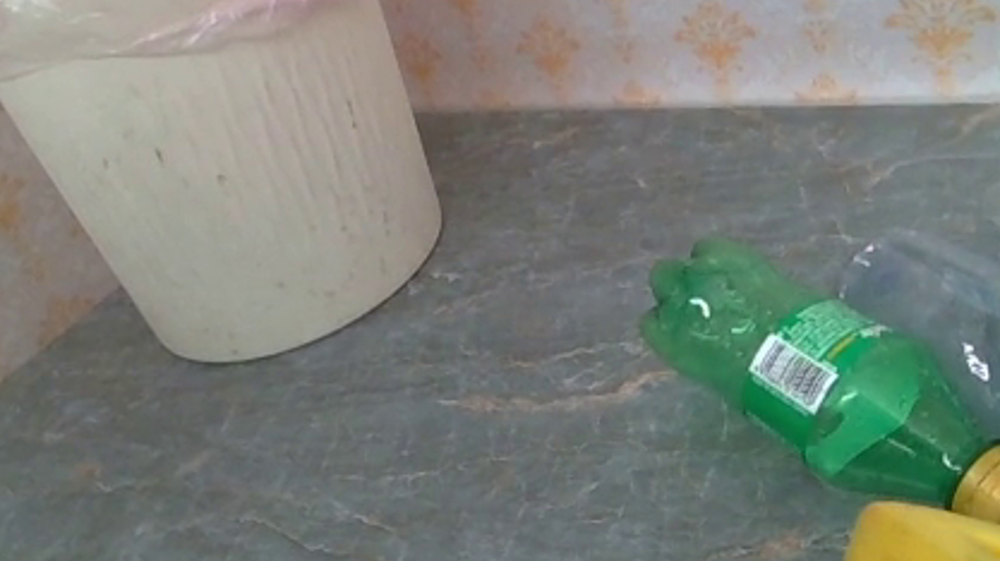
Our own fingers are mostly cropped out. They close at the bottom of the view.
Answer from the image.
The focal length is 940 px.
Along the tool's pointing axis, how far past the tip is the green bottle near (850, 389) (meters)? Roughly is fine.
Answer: 0.20 meters
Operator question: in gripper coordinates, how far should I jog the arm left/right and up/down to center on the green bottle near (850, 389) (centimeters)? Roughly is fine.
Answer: 17 centimeters to the right, then 13 centimeters down
